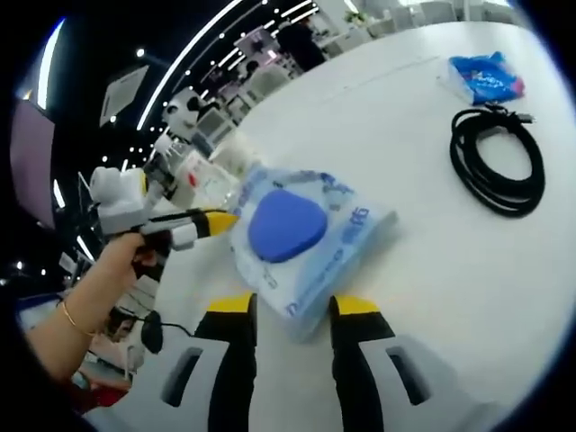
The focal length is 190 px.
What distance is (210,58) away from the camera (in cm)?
355.8

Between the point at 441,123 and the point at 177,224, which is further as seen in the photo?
the point at 177,224

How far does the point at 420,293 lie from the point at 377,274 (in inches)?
1.33

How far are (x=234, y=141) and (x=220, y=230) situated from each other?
0.13 metres

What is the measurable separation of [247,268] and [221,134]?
278.4 centimetres

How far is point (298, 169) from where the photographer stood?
0.818 feet

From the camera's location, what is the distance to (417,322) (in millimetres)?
79

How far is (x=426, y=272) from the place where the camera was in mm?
93

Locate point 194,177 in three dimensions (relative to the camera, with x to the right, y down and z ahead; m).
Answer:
(-0.166, -0.058, 0.291)

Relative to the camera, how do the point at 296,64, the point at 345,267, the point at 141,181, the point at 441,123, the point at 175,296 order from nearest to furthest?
the point at 345,267 → the point at 441,123 → the point at 141,181 → the point at 175,296 → the point at 296,64

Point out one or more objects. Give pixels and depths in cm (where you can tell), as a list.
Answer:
- bag [292, 229]: 17.3 cm
- coiled black cable [499, 162]
- small blue packet [486, 76]

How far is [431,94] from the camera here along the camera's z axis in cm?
16.9

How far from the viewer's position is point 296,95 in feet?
1.74

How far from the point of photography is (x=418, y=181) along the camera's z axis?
0.426 feet

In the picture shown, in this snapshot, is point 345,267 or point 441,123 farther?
point 441,123

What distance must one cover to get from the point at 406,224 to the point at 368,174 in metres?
0.07

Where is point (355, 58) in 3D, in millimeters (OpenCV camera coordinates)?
(216, -528, 477)

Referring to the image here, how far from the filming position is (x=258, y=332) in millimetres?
140
